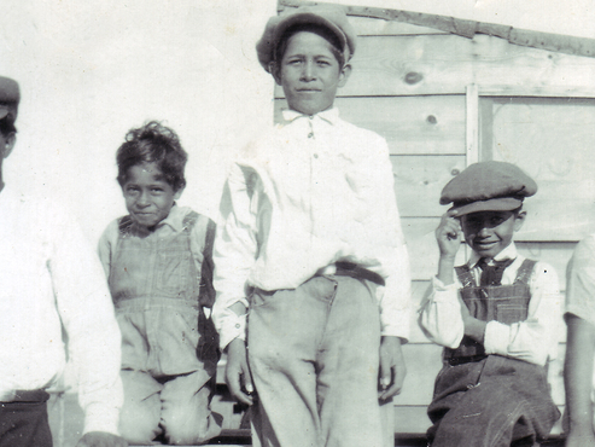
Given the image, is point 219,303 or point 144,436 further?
point 144,436

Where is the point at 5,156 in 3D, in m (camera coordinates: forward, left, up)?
(2.36, 0.91, 0.21)

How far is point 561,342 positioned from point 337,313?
184 centimetres

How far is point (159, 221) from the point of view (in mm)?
3218

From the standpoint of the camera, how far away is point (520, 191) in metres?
2.92

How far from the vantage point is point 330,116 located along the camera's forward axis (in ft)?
8.47

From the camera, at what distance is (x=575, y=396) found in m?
2.37

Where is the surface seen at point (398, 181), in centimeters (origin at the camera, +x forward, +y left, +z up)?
(386, -53, 22)

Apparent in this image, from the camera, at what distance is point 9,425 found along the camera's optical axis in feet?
6.94

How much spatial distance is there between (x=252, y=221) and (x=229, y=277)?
8.0 inches

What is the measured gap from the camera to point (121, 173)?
325 cm

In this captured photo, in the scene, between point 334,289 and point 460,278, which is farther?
point 460,278

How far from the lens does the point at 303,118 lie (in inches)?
101

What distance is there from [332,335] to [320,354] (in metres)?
0.07

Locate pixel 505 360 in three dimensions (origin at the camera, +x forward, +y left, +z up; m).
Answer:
(2.63, -0.73, -0.48)

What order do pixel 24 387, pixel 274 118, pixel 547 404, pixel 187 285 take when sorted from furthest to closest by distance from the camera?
pixel 274 118, pixel 187 285, pixel 547 404, pixel 24 387

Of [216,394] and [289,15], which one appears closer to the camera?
[289,15]

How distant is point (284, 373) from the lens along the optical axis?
2353 mm

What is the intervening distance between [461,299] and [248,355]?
0.89 metres

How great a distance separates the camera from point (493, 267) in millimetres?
2819

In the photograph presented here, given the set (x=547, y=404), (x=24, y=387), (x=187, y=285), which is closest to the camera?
(x=24, y=387)

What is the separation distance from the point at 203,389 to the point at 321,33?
1.51 meters

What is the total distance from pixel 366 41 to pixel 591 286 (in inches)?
76.8
